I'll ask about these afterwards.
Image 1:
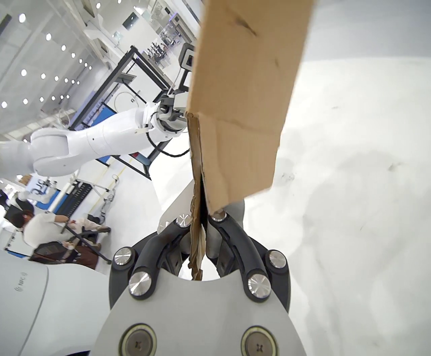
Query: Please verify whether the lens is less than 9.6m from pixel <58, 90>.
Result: yes
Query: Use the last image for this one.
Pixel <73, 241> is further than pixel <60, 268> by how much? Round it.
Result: 1.4m
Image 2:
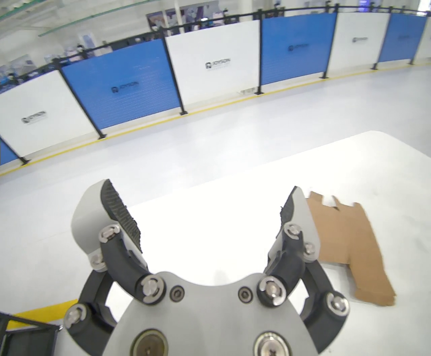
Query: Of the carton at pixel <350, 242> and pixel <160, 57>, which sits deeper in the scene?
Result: pixel <160, 57>
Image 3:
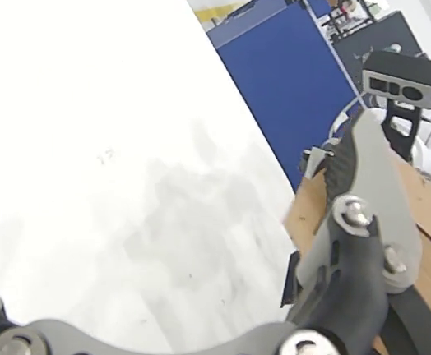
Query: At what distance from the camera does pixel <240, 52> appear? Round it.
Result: 1.2m
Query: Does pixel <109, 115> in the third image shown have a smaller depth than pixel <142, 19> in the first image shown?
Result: yes
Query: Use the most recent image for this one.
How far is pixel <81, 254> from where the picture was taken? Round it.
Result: 0.3m
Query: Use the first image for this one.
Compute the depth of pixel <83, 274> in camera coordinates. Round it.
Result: 0.4m
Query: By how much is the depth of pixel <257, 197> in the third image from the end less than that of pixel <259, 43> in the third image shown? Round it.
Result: 0.8m
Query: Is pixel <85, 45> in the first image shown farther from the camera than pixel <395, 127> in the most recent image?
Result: yes
